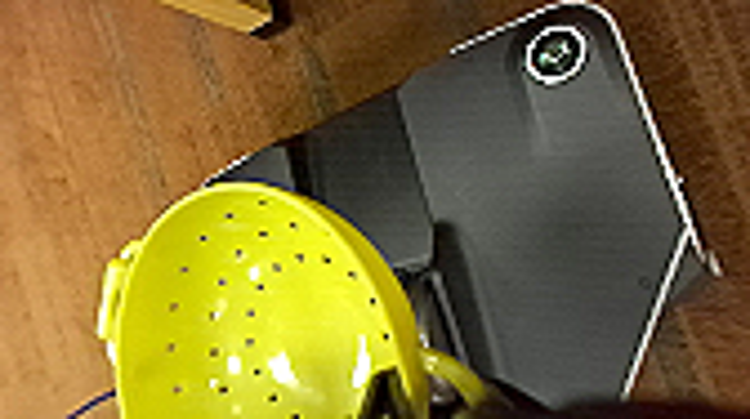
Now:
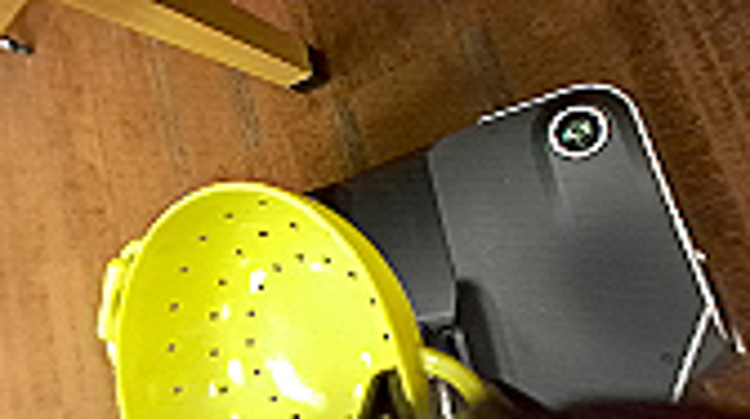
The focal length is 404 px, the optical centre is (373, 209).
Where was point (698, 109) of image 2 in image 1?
[676, 29]
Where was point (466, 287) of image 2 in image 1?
[443, 228]
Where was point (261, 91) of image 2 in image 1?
[220, 39]
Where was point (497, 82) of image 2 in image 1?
[470, 13]
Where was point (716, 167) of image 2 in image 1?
[694, 92]
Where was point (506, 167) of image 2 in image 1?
[481, 99]
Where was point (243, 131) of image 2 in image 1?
[205, 85]
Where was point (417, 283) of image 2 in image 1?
[393, 228]
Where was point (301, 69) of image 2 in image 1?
[260, 11]
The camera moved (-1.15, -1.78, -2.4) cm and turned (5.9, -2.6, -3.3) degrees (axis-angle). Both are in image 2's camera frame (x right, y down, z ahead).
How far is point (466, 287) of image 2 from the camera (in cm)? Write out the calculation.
Same point in image 1: (443, 228)
Lens distortion: small
Without the rotation = (443, 228) rotated by (-5.9, 2.6, 3.3) degrees = (460, 275)
Disparity in y = 275 - 287 = -12 px
Pixels from centre = 275 - 209 = 66 px
Depth = (focal length * move down - pixels from centre * move ahead) / disparity = (404 * (-1.78) - 66 * (-2.4)) / (-12) = (-719.12 - (-158.4)) / (-12) = -560.72 / (-12) = 46.7 cm
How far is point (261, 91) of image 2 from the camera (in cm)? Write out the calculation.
Same point in image 1: (220, 39)
Lens distortion: small
Without the rotation = (220, 39) rotated by (-5.9, 2.6, 3.3) degrees = (254, 81)
Disparity in y = 81 - 91 = -10 px
Pixels from centre = 81 - 209 = -128 px
Depth = (focal length * move down - pixels from centre * move ahead) / disparity = (404 * (-1.78) - (-128) * (-2.4)) / (-10) = (-719.12 - 307.2) / (-10) = -1026.32 / (-10) = 102.6 cm
